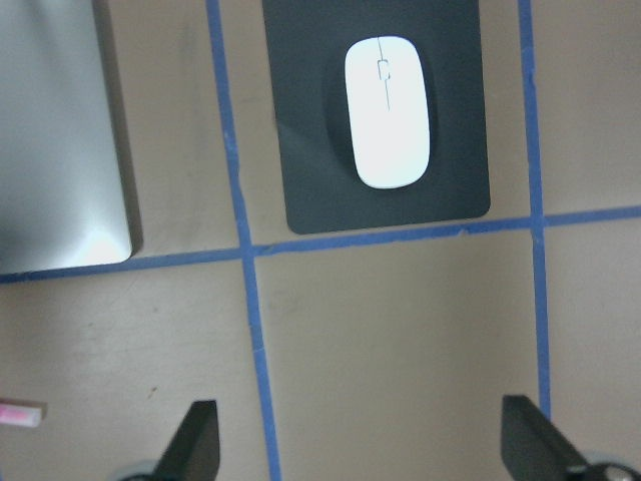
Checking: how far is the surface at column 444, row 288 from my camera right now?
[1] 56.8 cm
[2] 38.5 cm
2
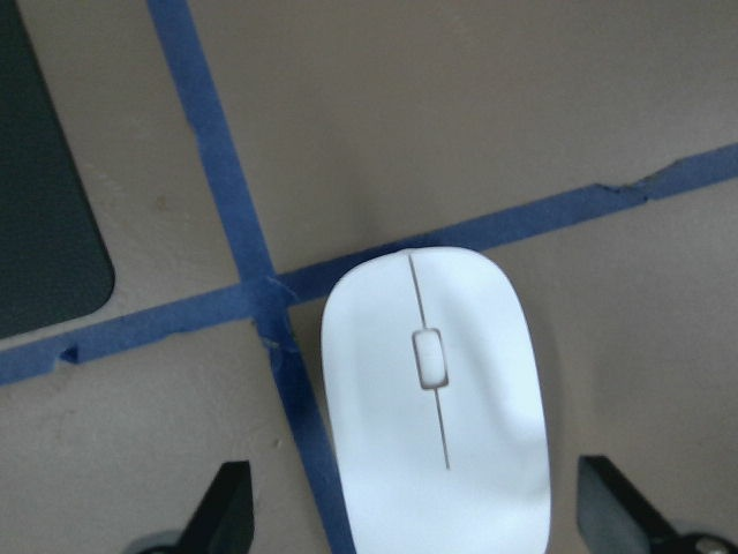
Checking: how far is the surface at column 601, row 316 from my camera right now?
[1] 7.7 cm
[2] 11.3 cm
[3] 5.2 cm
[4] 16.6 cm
4
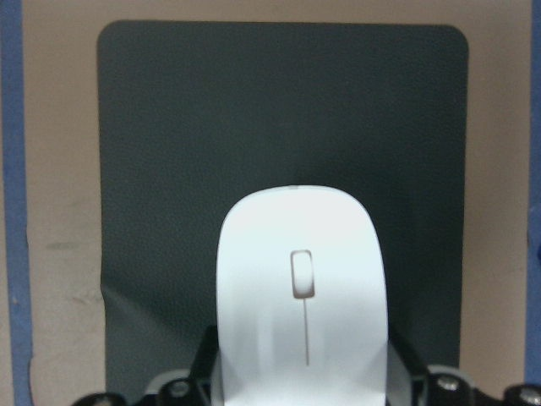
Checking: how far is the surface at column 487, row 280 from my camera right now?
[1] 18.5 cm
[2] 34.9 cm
1
